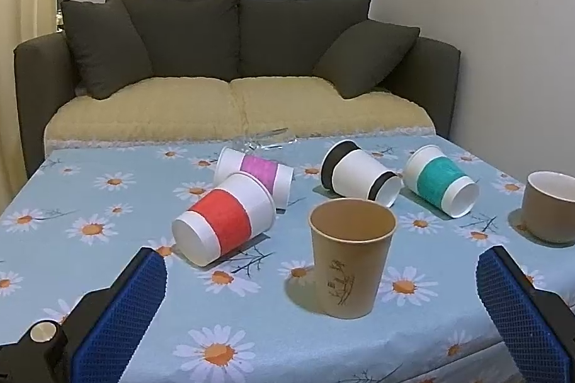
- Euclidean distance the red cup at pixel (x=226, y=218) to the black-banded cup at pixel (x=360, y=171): 7.8 in.
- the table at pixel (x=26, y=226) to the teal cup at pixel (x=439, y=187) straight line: 20.9 in.
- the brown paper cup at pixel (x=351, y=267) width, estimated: 2.2 in.
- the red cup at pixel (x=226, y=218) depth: 14.3 in.
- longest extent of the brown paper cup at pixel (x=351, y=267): 4.2 in.
